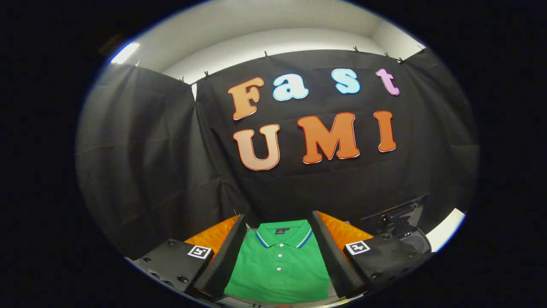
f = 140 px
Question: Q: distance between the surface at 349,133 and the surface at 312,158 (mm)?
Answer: About 309 mm

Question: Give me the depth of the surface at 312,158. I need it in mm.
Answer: About 836 mm

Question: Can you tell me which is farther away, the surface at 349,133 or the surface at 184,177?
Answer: The surface at 349,133

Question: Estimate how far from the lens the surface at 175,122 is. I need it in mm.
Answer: About 646 mm

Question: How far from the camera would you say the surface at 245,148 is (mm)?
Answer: About 893 mm

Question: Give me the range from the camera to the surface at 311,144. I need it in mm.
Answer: About 826 mm

